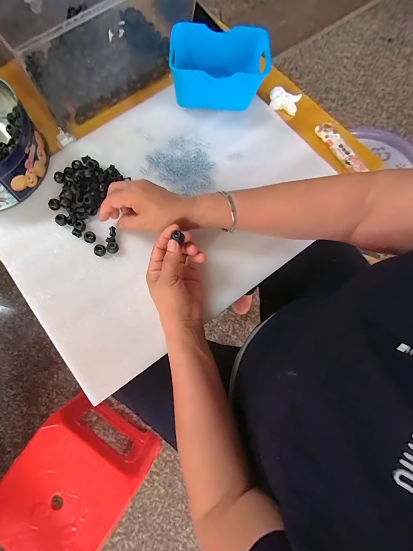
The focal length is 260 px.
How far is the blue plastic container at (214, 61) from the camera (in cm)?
43.5
